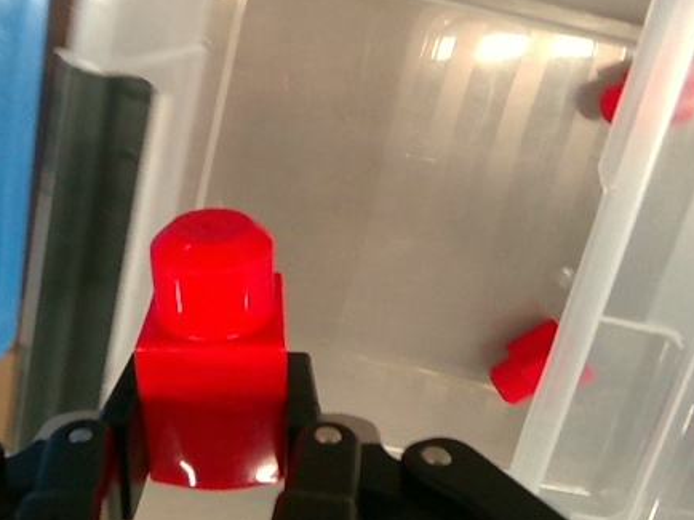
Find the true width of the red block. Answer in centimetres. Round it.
About 3 cm, judging by the image.
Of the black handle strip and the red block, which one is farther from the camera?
The black handle strip lies farther out.
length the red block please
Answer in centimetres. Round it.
I make the red block about 6 cm.
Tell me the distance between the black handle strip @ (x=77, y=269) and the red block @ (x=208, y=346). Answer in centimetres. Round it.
They're about 12 cm apart.
